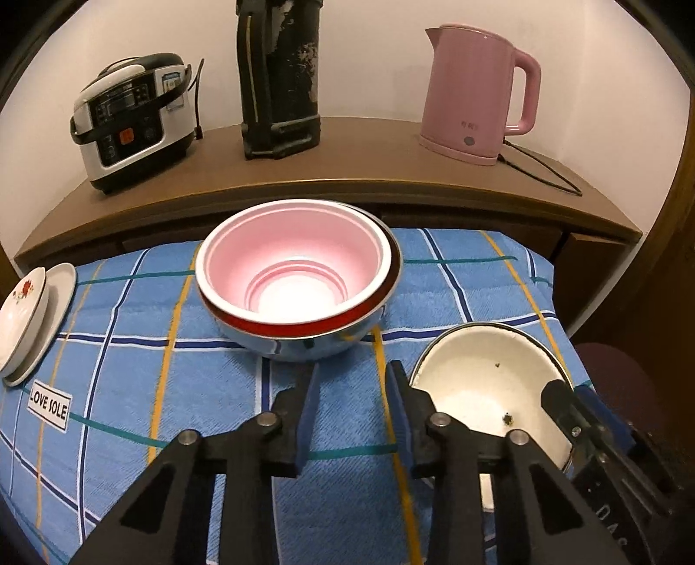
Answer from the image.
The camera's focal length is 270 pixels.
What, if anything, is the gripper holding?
The gripper is not holding anything.

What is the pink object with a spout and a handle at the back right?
It is an electric kettle.

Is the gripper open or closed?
It is open.

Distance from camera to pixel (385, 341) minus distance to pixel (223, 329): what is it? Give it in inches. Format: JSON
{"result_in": 2.2}

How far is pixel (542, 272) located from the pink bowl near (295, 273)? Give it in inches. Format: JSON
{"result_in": 11.7}

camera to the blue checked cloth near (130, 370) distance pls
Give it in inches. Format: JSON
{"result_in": 5.9}

